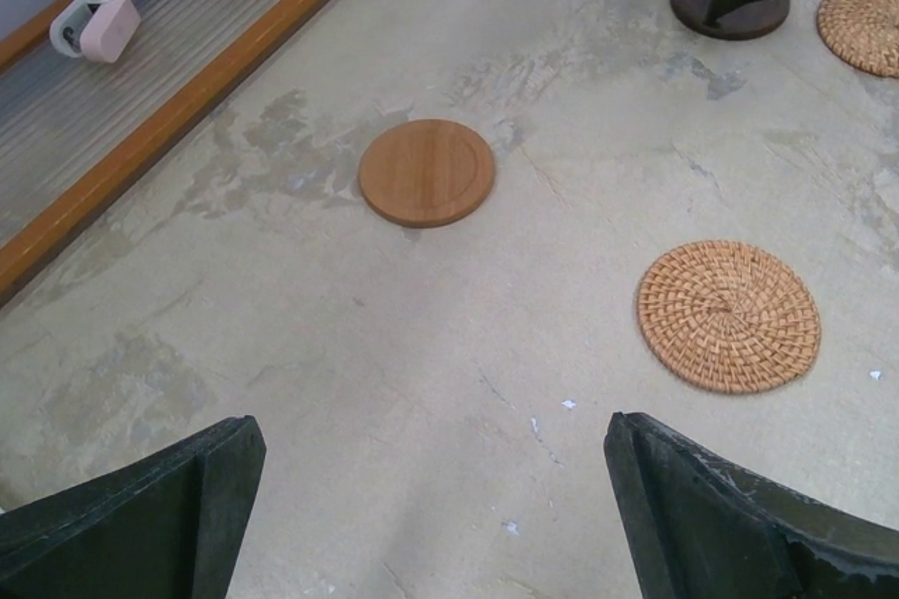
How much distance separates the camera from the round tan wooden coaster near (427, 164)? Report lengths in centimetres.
Maybe 40.1 cm.
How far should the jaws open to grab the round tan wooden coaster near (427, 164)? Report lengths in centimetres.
The round tan wooden coaster near (427, 164): about 9.0 cm.
